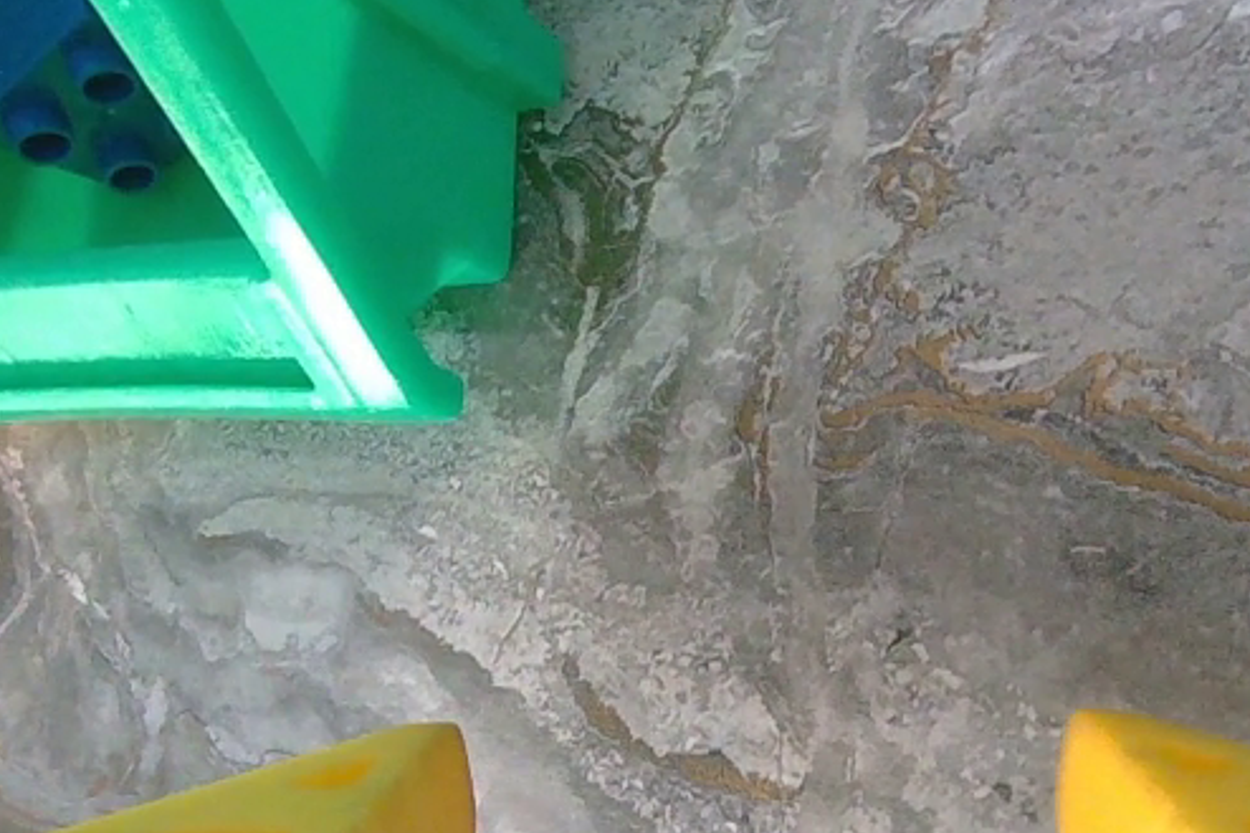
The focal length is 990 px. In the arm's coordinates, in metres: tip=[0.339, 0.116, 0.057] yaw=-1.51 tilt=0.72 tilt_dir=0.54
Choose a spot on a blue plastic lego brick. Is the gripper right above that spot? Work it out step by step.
Blue plastic lego brick: pixel (39, 84)
Where the gripper would land: (880, 710)
Error right in the picture ≈ -0.126 m
Error up in the picture ≈ 0.099 m
Picture right, in the arm's axes = (cos(yaw), sin(yaw)) = (cos(-1.51), sin(-1.51)) = (0.061, -0.998)
Picture up, in the arm's axes = (-sin(yaw), cos(yaw)) = (0.998, 0.061)
Move = error right · picture right + error up · picture up = -0.126 · (0.061, -0.998) + 0.099 · (0.998, 0.061) = (0.091, 0.132) m
Goal = tip + move = (0.339, 0.116) + (0.091, 0.132) = (0.430, 0.248) m
Distance to move = √(0.091² + 0.132²) = 0.160 m
Lined up (within 0.02 m)? 0.160 ≥ 0.02, so no
